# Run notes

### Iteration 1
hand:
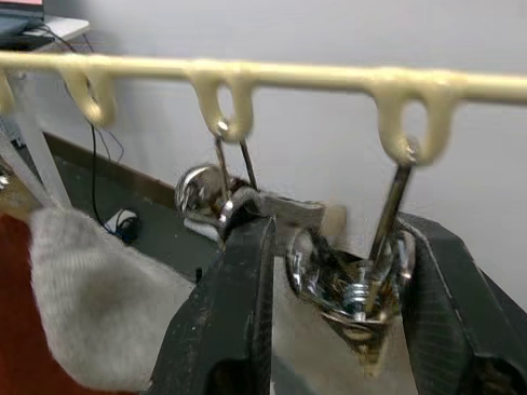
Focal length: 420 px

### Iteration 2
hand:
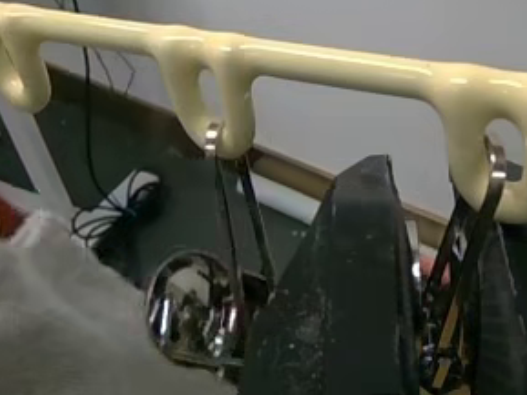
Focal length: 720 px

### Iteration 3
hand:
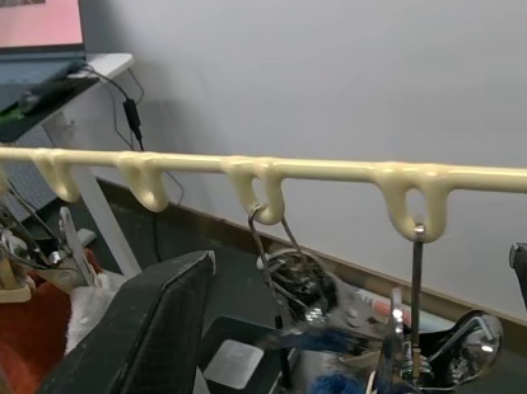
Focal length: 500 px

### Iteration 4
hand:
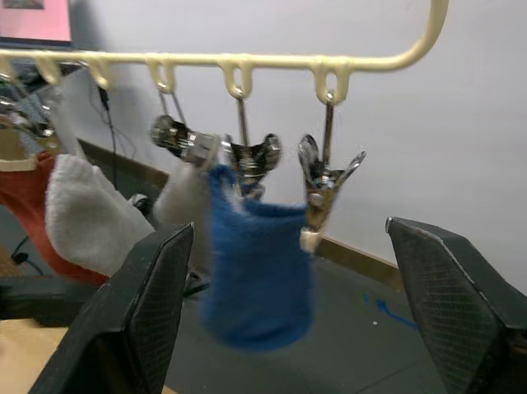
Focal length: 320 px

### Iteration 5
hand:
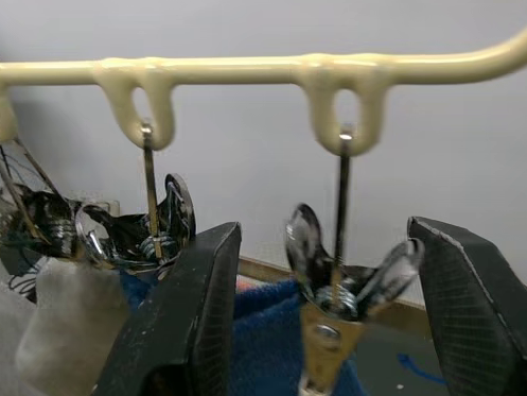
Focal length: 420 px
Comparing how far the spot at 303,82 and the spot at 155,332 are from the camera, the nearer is the spot at 155,332.
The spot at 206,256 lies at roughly 8 centimeters from the camera.
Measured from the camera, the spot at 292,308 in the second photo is 7 centimeters away.
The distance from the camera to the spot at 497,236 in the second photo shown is 8 centimeters.
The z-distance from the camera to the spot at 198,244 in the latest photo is 9 centimeters.
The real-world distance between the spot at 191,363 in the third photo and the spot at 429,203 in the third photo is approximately 7 centimeters.
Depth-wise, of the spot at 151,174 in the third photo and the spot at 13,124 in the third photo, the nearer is the spot at 151,174 in the third photo.
